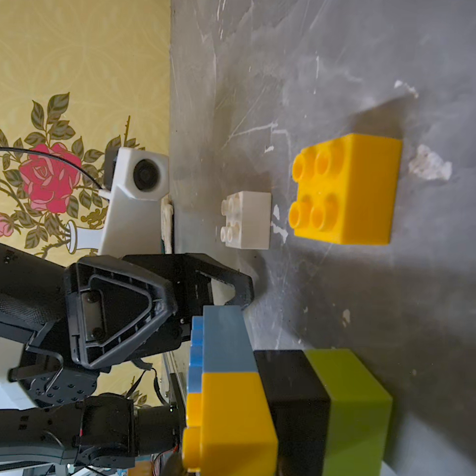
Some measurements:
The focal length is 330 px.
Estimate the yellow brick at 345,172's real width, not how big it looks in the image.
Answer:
Approx. 3.2 cm
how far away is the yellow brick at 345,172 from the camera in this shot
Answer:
Approx. 10.1 cm
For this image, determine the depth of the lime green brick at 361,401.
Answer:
Approx. 10.1 cm
